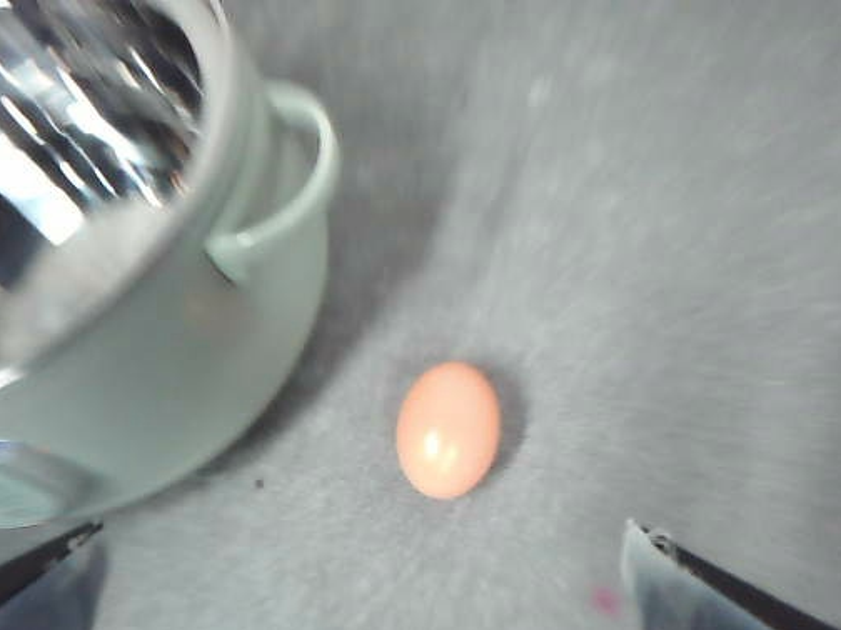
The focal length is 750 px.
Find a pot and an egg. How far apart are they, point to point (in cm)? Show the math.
Pot: pixel (52, 250), depth ≈ 40.0 cm
Egg: pixel (448, 430), depth ≈ 30.2 cm
Offset across the image ≈ 22.1 cm
Depth offset = 40.0 - 30.2 = 9.8 cm
Straight-line distance = √(offset across the image² + depth offset²) = √(22.1² + 9.8²) = 24.2 cm
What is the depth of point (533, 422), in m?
0.332
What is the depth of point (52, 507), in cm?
29.2
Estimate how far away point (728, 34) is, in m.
0.386
